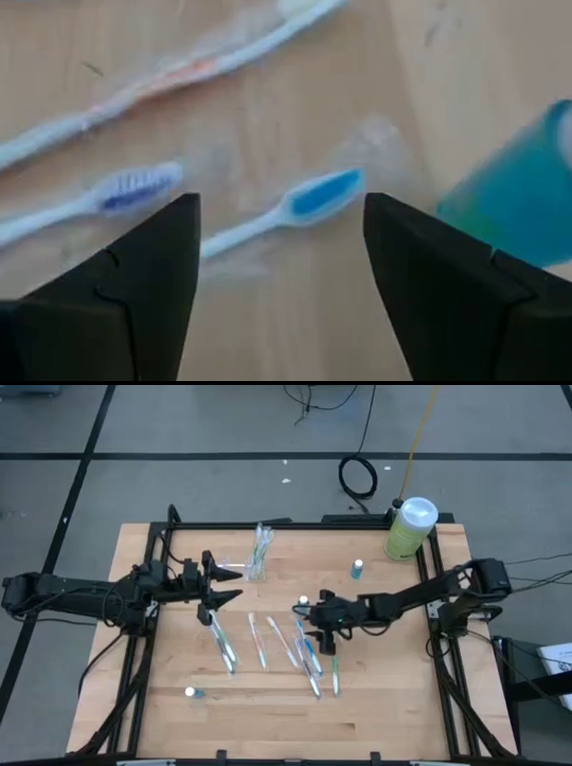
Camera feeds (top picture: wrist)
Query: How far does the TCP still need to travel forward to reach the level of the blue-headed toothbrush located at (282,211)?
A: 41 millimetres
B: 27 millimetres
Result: A
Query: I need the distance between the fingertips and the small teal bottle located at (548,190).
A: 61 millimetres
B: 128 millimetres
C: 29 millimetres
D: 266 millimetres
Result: A
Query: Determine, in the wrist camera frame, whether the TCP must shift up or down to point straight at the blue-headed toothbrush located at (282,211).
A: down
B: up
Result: A
